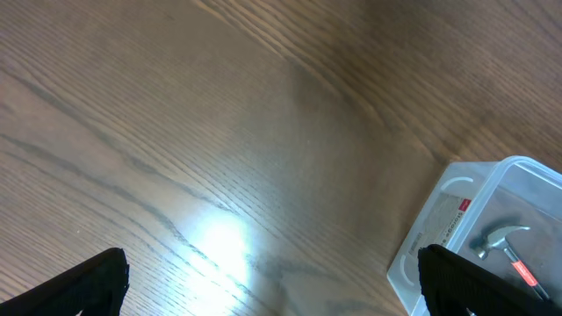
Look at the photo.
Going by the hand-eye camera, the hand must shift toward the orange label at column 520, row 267 down.
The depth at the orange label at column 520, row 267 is 33.5 cm.
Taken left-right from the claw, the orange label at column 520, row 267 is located 28.2 cm to the right.
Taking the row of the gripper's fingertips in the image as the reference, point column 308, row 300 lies below it.
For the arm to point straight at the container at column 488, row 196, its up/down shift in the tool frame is 6.4 cm down.
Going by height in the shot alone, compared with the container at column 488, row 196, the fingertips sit lower.
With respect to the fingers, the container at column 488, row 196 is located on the right.
